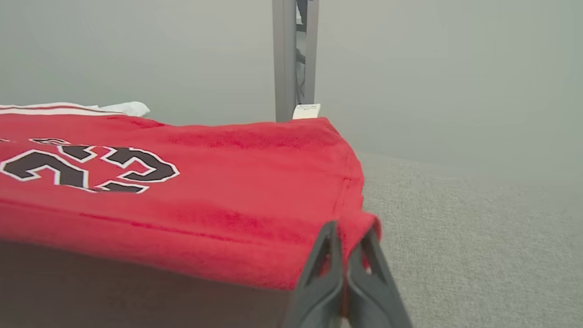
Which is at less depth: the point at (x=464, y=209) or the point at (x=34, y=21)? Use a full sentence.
In the depth comparison of the point at (x=464, y=209) and the point at (x=34, y=21), the closer one is the point at (x=464, y=209).
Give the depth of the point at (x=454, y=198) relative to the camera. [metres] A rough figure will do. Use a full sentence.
By my estimate, the point at (x=454, y=198) is 0.29 meters from the camera.
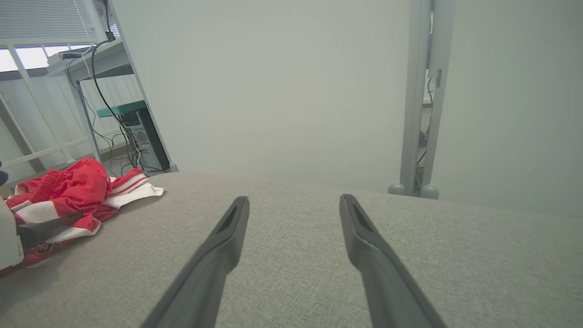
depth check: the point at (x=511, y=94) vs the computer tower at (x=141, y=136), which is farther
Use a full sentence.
Depth comparison of the point at (x=511, y=94) and the computer tower at (x=141, y=136): the farther is the computer tower at (x=141, y=136).
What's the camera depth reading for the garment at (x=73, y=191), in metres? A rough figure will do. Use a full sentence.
The depth of the garment at (x=73, y=191) is 0.30 meters.
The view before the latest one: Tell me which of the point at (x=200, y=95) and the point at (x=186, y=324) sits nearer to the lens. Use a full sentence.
Looking at the point at (x=200, y=95) and the point at (x=186, y=324), what sits nearer the lens is the point at (x=186, y=324).
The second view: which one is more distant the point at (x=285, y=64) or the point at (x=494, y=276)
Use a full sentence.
Between the point at (x=494, y=276) and the point at (x=285, y=64), the one that lies farther from the camera is the point at (x=285, y=64).
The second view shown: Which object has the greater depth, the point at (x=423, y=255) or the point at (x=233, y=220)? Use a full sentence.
Between the point at (x=233, y=220) and the point at (x=423, y=255), the one that lies farther from the camera is the point at (x=423, y=255).
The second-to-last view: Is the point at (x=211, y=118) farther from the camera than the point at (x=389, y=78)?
Yes.
